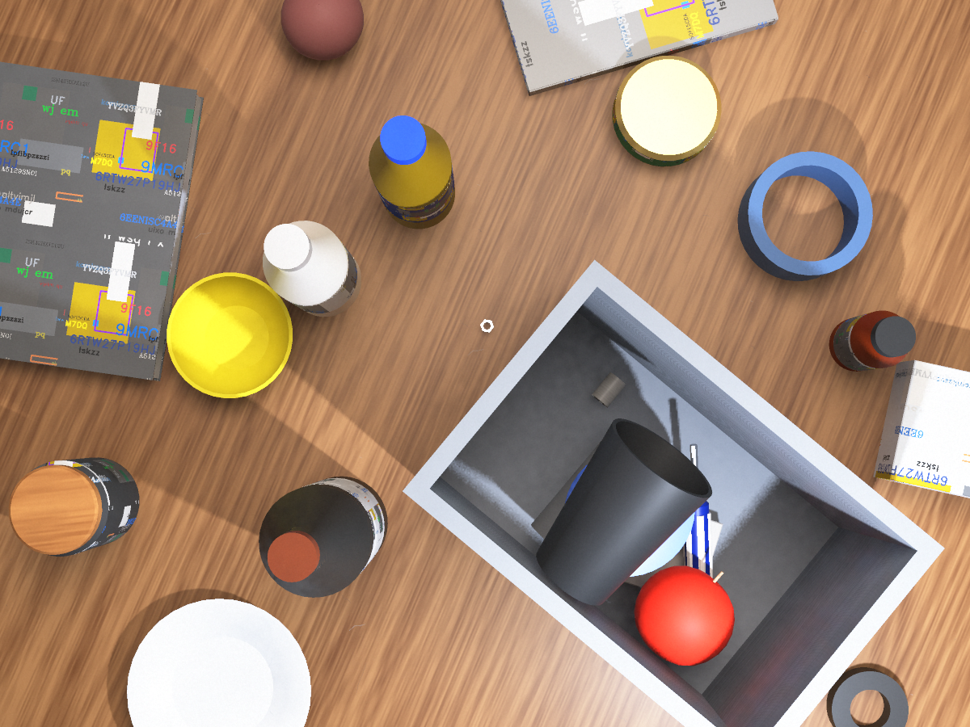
Operator: Say the depth of the bottle @ (x=412, y=173). Report lengths in cm. Digits only.
Robot: 101.5
Operator: How far apart, point to point, are the can @ (x=666, y=111) and the jar @ (x=73, y=506)? Report lengths in cm. Digits only.
Robot: 54.8
Operator: Need depth of the jar @ (x=73, y=506) from the camera. Report lengths in cm. Digits only.
Robot: 106.5
